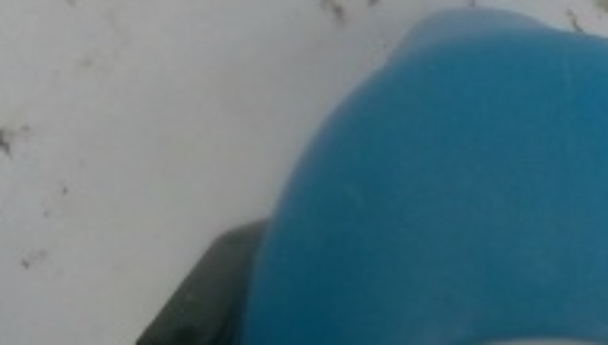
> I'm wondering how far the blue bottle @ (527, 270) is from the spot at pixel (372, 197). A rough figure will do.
18 millimetres.
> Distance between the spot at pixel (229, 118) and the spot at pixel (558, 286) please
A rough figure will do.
171 millimetres.
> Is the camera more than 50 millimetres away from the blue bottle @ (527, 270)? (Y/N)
Y.
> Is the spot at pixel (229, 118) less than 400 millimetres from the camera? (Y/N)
Y.
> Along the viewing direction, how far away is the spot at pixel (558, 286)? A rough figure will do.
64 millimetres.
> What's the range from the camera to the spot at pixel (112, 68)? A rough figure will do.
230 millimetres.
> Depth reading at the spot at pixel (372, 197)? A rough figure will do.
72 millimetres.
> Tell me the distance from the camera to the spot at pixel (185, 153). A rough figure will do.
231 millimetres.
